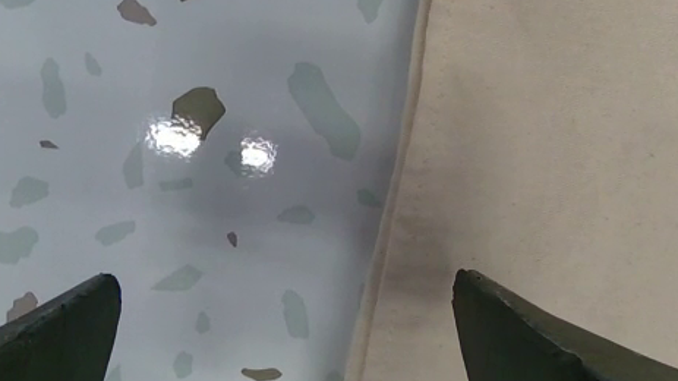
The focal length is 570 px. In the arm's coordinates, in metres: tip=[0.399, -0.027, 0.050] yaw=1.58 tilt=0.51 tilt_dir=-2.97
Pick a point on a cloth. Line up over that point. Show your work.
Cloth: at (587, 161)
Going straight down, the gripper lands at: (301, 224)
Offset right in the image: about 0.084 m
Offset up in the image: about 0.023 m
Image right, in the arm's axes = (cos(yaw), sin(yaw)) = (cos(1.58), sin(1.58)) = (-0.009, 1.000)
Image up, in the arm's axes = (-sin(yaw), cos(yaw)) = (-1.000, -0.009)
Move = offset right * image right + offset up * image up = 0.084 * (-0.009, 1.000) + 0.023 * (-1.000, -0.009) = (-0.024, 0.084) m
Target = tip + move = (0.399, -0.027) + (-0.024, 0.084) = (0.375, 0.057) m
Distance to move = sqrt((-0.024)^2 + 0.084^2) = 0.087 m
Lined up already (within 0.02 m)? 0.087 >= 0.02, so no
